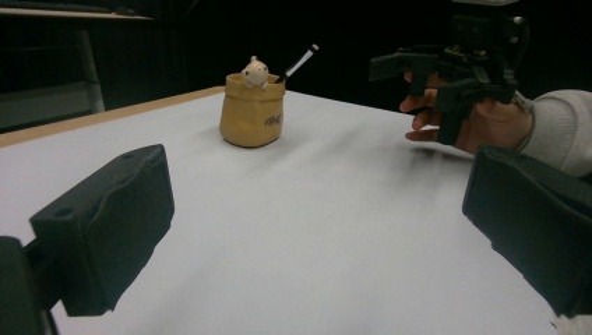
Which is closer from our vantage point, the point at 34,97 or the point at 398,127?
the point at 398,127

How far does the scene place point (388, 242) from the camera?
0.241 metres

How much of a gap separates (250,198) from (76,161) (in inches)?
7.70

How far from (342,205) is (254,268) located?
11.1cm

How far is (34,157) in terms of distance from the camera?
31.6 cm

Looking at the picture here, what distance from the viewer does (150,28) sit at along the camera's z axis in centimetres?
126.8

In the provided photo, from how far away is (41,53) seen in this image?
1537mm

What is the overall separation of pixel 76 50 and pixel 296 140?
1760 mm

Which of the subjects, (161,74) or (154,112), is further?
(161,74)

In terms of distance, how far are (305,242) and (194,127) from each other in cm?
27.3

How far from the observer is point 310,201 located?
286 millimetres

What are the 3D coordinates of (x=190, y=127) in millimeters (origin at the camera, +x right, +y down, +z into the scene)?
(-149, -57, 428)

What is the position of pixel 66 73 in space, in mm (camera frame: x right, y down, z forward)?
(-1241, -511, 1623)

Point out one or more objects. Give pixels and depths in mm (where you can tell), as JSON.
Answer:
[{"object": "tan sack-shaped pot", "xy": [252, 117], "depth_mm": 362}, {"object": "black pen", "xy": [299, 63]}]

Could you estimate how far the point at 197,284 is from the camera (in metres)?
0.189

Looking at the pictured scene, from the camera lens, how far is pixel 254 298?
18.4cm

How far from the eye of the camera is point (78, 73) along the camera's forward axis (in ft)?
5.356

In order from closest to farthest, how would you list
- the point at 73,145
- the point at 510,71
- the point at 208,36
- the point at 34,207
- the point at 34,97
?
the point at 34,207, the point at 510,71, the point at 73,145, the point at 208,36, the point at 34,97
